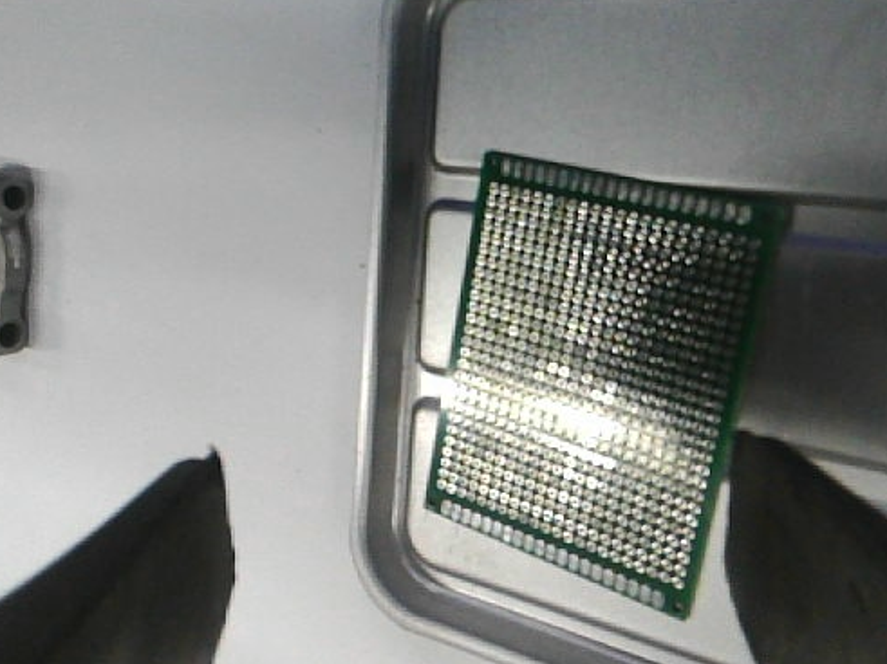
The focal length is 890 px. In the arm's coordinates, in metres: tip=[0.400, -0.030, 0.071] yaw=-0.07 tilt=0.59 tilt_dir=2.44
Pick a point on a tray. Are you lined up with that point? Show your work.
Tray: at (833, 56)
Spot straight below the gripper: (633, 427)
Gap right in the image ≈ 0.035 m
Gap up in the image ≈ 0.066 m
Image right, in the arm's axes = (cos(yaw), sin(yaw)) = (cos(-0.07), sin(-0.07)) = (0.998, -0.070)
Image up, in the arm's axes = (-sin(yaw), cos(yaw)) = (0.070, 0.998)
Move = gap right × image right + gap up × image up = 0.035 × (0.998, -0.070) + 0.066 × (0.070, 0.998) = (0.040, 0.063) m
New position = tip + move = (0.400, -0.030) + (0.040, 0.063) = (0.440, 0.033) m
Length of the move = √(0.040² + 0.063²) = 0.075 m
Lined up (within 0.02 m)? 0.075 ≥ 0.02, so no
